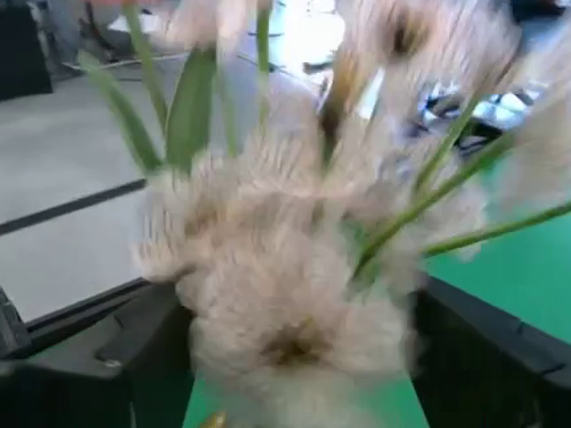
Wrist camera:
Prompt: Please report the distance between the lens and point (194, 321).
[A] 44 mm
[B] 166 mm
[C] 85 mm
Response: C

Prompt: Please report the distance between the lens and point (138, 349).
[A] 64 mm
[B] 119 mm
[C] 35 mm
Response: A

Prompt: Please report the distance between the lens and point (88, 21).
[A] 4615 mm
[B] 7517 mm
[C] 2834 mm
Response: C

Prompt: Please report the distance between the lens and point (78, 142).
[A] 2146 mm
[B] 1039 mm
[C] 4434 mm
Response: A

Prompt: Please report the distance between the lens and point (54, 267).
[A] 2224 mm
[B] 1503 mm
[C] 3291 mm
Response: B

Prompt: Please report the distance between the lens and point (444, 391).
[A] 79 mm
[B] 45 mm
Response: A

